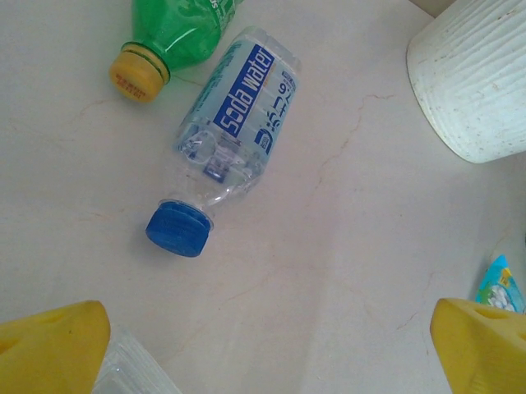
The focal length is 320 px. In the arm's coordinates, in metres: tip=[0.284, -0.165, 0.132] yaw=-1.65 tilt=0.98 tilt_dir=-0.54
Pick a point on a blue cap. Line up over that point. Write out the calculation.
Blue cap: at (177, 227)
Spot straight below the gripper: (158, 323)
Gap right in the image ≈ -0.007 m (as if seen from straight overhead; perspective puts the point's pixel right of the landing spot)
Gap up in the image ≈ 0.045 m
Image right, in the arm's axes = (cos(yaw), sin(yaw)) = (cos(-1.65), sin(-1.65)) = (-0.079, -0.997)
Image up, in the arm's axes = (-sin(yaw), cos(yaw)) = (0.997, -0.079)
Move = gap right × image right + gap up × image up = -0.007 × (-0.079, -0.997) + 0.045 × (0.997, -0.079) = (0.045, 0.003) m
New position = tip + move = (0.284, -0.165) + (0.045, 0.003) = (0.329, -0.162) m
Length of the move = √(0.045² + 0.003²) = 0.045 m
Lined up before the move (within 0.02 m)? 0.045 ≥ 0.02, so no
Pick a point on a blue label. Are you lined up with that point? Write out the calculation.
Blue label: at (233, 114)
Spot straight below the gripper: (158, 323)
Gap right in the image ≈ 0.012 m
Gap up in the image ≈ 0.110 m
Image right, in the arm's axes = (cos(yaw), sin(yaw)) = (cos(-1.65), sin(-1.65)) = (-0.079, -0.997)
Image up, in the arm's axes = (-sin(yaw), cos(yaw)) = (0.997, -0.079)
Move = gap right × image right + gap up × image up = 0.012 × (-0.079, -0.997) + 0.110 × (0.997, -0.079) = (0.109, -0.021) m
New position = tip + move = (0.284, -0.165) + (0.109, -0.021) = (0.393, -0.186) m
Length of the move = √(0.109² + (-0.021)²) = 0.111 m
Lined up (within 0.02 m)? 0.111 ≥ 0.02, so no
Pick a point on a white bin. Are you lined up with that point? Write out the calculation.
White bin: at (466, 61)
Spot straight below the gripper: (158, 323)
Gap right in the image ≈ 0.299 m
Gap up in the image ≈ 0.284 m
Image right, in the arm's axes = (cos(yaw), sin(yaw)) = (cos(-1.65), sin(-1.65)) = (-0.079, -0.997)
Image up, in the arm's axes = (-sin(yaw), cos(yaw)) = (0.997, -0.079)
Move = gap right × image right + gap up × image up = 0.299 × (-0.079, -0.997) + 0.284 × (0.997, -0.079) = (0.260, -0.321) m
New position = tip + move = (0.284, -0.165) + (0.260, -0.321) = (0.544, -0.486) m
Length of the move = √(0.260² + (-0.321)²) = 0.413 m
Lined up (within 0.02 m)? 0.413 ≥ 0.02, so no
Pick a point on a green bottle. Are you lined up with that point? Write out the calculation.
Green bottle: at (177, 33)
Spot straight below the gripper: (158, 323)
Gap right in the image ≈ -0.022 m (as if seen from straight overhead; perspective puts the point's pixel right of the landing spot)
Gap up in the image ≈ 0.164 m
Image right, in the arm's axes = (cos(yaw), sin(yaw)) = (cos(-1.65), sin(-1.65)) = (-0.079, -0.997)
Image up, in the arm's axes = (-sin(yaw), cos(yaw)) = (0.997, -0.079)
Move = gap right × image right + gap up × image up = -0.022 × (-0.079, -0.997) + 0.164 × (0.997, -0.079) = (0.165, 0.009) m
New position = tip + move = (0.284, -0.165) + (0.165, 0.009) = (0.449, -0.156) m
Length of the move = √(0.165² + 0.009²) = 0.165 m
Lined up (within 0.02 m)? 0.165 ≥ 0.02, so no
